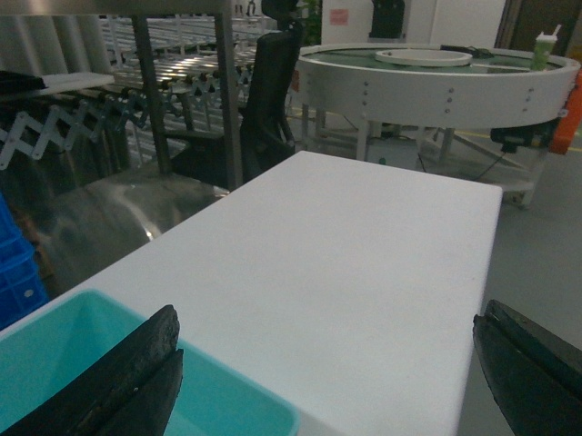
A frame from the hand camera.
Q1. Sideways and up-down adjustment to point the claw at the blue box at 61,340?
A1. Move 21.9cm to the left and 18.1cm down.

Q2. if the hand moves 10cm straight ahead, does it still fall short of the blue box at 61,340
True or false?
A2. true

